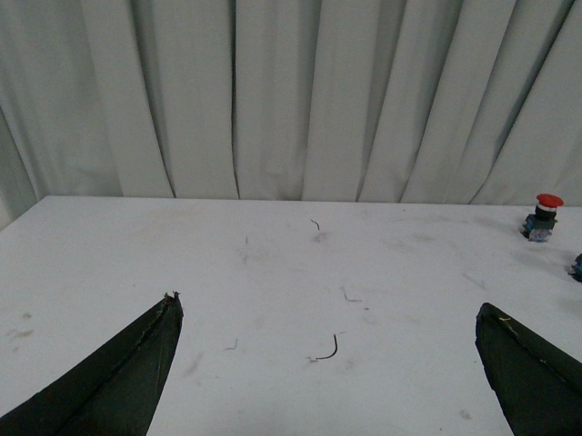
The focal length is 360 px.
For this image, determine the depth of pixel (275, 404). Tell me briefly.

34.4 centimetres or so.

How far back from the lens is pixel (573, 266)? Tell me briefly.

It's 54.2 centimetres away.

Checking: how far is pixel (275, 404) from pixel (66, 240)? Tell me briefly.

Around 43.2 centimetres.

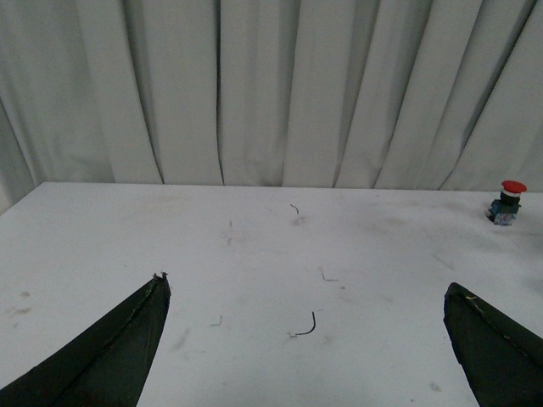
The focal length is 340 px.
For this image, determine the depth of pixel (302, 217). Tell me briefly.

60.8 centimetres or so.

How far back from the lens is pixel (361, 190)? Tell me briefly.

It's 70.7 centimetres away.

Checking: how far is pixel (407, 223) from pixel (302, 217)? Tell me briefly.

Around 18.9 centimetres.

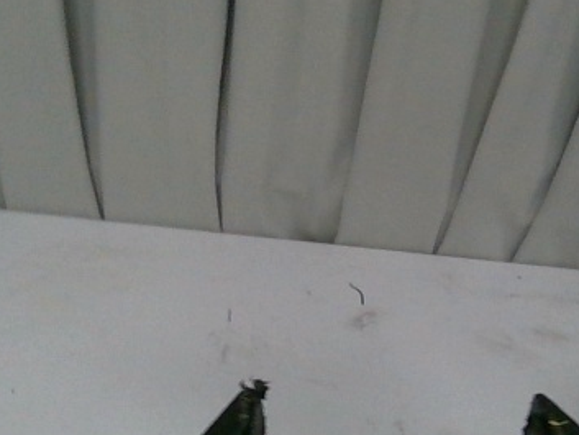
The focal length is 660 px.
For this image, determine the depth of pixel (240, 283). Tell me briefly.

61.4 centimetres or so.

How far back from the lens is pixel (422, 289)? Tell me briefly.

It's 63.5 centimetres away.

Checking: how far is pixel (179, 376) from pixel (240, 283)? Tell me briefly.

Around 13.5 centimetres.

